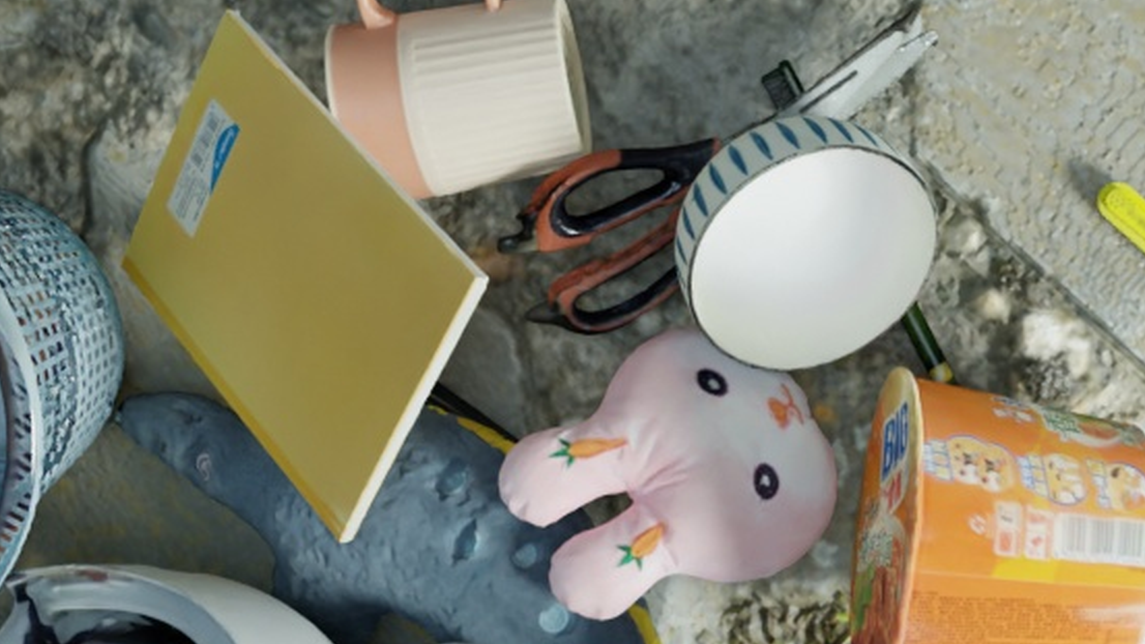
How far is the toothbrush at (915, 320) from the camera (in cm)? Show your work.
Opposite edges: (774, 67), (938, 380)
True span parallel to the image plane ≈ 16.5 cm
Apparent span = √((938 − 774)² + (380 − 67)²) = 353 px
Focal length ≈ 1900 px
Depth = focal length × true span / apparent span = 1900 × 16.5 / 353 = 88.8 cm
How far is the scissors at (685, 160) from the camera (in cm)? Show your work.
Opposite edges: (494, 249), (935, 38)
True span parallel to the image plane ≈ 22.1 cm
Apparent span = √((935 − 494)² + (249 − 38)²) = 489 px
Depth = focal length × true span / apparent span = 1900 × 22.1 / 489 = 85.9 cm
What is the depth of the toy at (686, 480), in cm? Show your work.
Opposite edges: (549, 585), (825, 433)
True span parallel to the image plane ≈ 14.2 cm
Apparent span = √((825 − 549)² + (585 − 433)²) = 315 px
Depth = focal length × true span / apparent span = 1900 × 14.2 / 315 = 85.7 cm
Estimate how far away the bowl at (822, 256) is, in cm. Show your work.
Opposite edges: (674, 241), (937, 241)
True span parallel to the image plane ≈ 11.7 cm
Apparent span = 937 − 674 = 263 px
Depth = focal length × true span / apparent span = 1900 × 11.7 / 263 = 84.5 cm
